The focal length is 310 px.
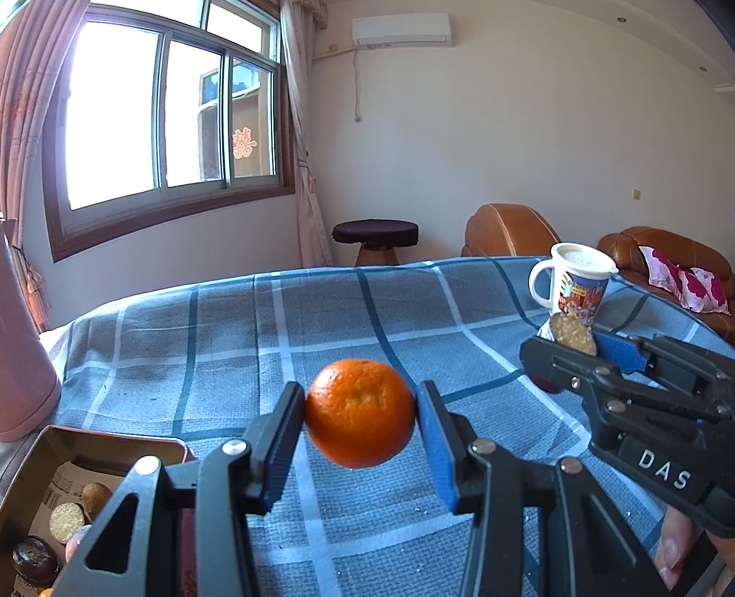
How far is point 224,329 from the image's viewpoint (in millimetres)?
308

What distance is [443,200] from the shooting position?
7.538 ft

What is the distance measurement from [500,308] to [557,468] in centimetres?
35.0

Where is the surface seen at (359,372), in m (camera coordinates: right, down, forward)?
(-0.003, 0.029, 0.115)

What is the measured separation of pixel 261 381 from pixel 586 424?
0.961ft

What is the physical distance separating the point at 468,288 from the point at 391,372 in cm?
30.3

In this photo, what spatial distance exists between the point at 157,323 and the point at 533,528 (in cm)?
40.1

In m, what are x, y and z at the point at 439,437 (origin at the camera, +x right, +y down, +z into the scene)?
(0.022, 0.042, 0.085)

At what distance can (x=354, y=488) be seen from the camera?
0.165 metres

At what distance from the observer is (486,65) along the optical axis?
1.769 m

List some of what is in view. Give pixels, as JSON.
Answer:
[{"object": "open tin", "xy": [45, 469]}]

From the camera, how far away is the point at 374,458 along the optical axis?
0.335ft

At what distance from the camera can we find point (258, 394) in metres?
0.249

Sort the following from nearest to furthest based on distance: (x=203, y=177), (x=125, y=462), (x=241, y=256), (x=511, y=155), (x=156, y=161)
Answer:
(x=125, y=462) < (x=156, y=161) < (x=203, y=177) < (x=241, y=256) < (x=511, y=155)

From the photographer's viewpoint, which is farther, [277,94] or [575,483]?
[277,94]

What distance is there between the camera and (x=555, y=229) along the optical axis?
2.141m

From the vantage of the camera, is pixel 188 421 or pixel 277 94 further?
pixel 277 94

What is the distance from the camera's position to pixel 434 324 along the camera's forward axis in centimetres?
35.6
